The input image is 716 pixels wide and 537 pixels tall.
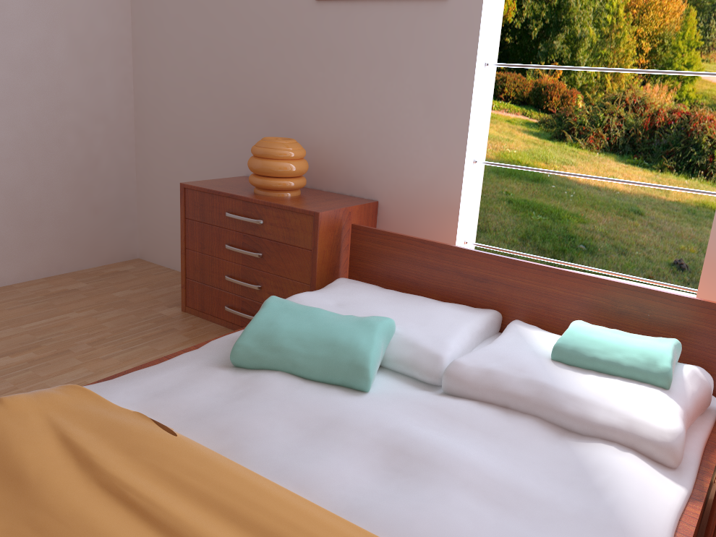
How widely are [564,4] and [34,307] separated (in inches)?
140

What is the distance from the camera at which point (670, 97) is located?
391cm

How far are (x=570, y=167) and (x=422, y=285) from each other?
2298 millimetres

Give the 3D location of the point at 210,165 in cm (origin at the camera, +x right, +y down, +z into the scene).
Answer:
(-77, -54, 337)

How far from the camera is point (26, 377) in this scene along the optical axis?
91.8 inches

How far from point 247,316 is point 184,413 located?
1.23m

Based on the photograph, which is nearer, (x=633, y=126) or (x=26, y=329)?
(x=26, y=329)

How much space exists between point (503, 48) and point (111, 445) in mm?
3759

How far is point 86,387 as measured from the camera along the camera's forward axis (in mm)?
1644

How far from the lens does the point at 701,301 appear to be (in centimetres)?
189

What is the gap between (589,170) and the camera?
13.9 ft

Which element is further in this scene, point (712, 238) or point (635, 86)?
point (635, 86)

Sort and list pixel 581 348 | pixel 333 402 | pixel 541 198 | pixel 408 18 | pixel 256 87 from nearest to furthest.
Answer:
1. pixel 333 402
2. pixel 581 348
3. pixel 408 18
4. pixel 256 87
5. pixel 541 198

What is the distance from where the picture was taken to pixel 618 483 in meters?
1.37

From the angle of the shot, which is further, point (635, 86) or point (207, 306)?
point (635, 86)

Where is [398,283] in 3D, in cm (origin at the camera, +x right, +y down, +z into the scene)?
(16, 6, 251)

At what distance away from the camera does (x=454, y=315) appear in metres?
2.13

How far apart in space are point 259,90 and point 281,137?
1.31ft

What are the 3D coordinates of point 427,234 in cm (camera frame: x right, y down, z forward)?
(29, -14, 268)

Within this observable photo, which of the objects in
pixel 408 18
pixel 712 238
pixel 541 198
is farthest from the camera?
pixel 541 198

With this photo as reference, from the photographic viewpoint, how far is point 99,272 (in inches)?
141

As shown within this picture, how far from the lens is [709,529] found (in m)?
1.57

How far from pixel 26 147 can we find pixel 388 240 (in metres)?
1.96
